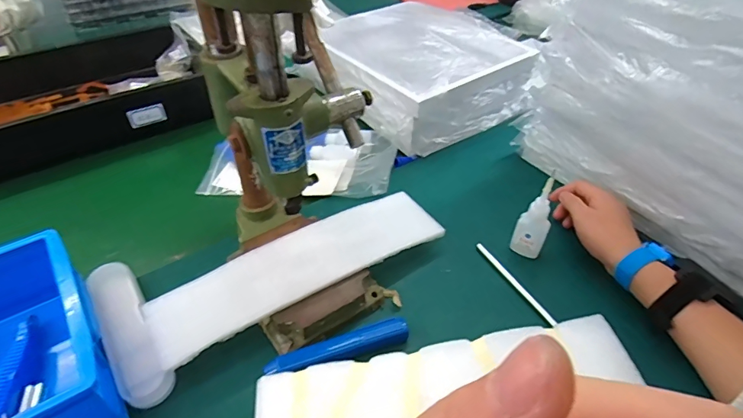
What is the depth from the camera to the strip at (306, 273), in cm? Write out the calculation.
Edges: (153, 340), (420, 206)
True size across the line of sight ≈ 33.2 cm
Size in the image = √((420 − 153)² + (340 − 206)²) = 299 px
Focal length ≈ 430 px
Distance = focal length × true size / size in the image = 430 × 33.2 / 299 = 47.7 cm
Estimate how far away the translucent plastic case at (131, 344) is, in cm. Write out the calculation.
Edges: (99, 266), (156, 405)
True size across the line of sight ≈ 15.2 cm
Size in the image = √((156 − 99)² + (405 − 266)²) = 150 px
Distance = focal length × true size / size in the image = 430 × 15.2 / 150 = 43.6 cm
